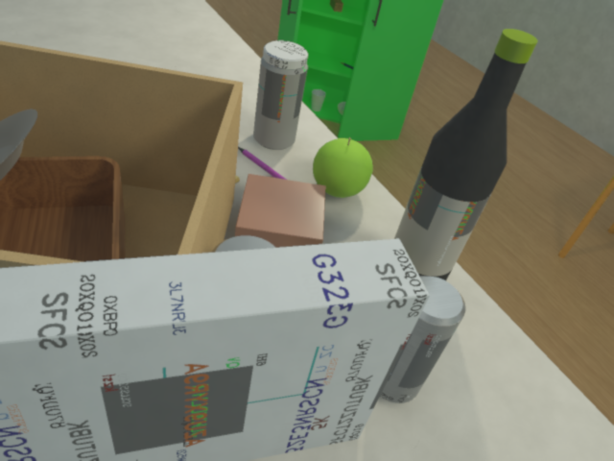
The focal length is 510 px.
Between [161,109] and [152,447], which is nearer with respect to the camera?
[152,447]

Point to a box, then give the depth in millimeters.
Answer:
(282,211), 626 millimeters

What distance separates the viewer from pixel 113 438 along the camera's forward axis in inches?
13.85

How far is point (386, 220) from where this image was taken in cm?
70.0

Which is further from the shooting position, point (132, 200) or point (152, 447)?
point (132, 200)

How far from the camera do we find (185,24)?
1.062 m

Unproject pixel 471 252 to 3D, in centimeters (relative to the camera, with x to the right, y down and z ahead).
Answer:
(67.2, 8.8, 208.6)

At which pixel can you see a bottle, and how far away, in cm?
(463, 164), 47.9 cm

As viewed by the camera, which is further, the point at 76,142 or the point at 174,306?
the point at 76,142

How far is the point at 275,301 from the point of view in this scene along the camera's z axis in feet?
0.998

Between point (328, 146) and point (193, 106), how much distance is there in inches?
7.51

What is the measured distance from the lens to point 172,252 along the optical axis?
23.32 inches

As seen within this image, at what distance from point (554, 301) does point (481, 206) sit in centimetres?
165.5

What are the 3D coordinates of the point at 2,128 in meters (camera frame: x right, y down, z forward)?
(-0.329, -0.110, 0.551)

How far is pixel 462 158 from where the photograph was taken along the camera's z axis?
1.570 feet

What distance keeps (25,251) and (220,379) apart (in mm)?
342

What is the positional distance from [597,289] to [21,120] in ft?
6.976

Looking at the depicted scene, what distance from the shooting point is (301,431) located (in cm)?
42.3

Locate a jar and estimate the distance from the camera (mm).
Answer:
[279,94], 712 mm

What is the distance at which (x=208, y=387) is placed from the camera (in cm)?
33.7
